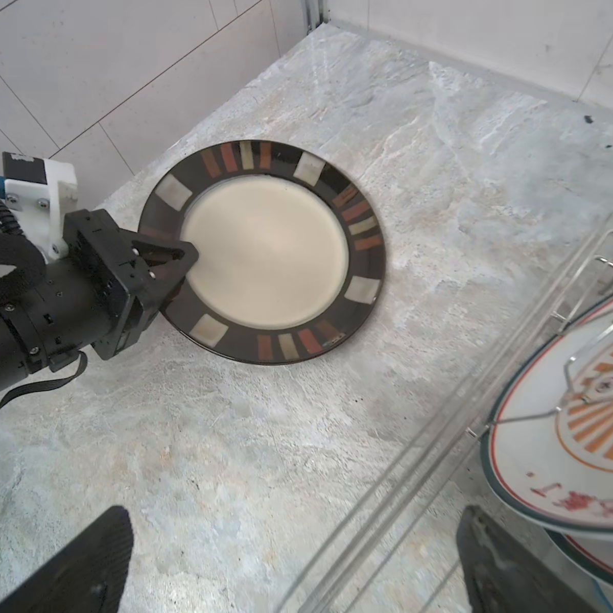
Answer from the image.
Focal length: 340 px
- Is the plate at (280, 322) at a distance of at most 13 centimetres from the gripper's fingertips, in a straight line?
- no
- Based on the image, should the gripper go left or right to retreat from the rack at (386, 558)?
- left
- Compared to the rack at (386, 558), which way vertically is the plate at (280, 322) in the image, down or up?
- up
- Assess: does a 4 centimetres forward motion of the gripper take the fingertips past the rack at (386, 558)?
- no
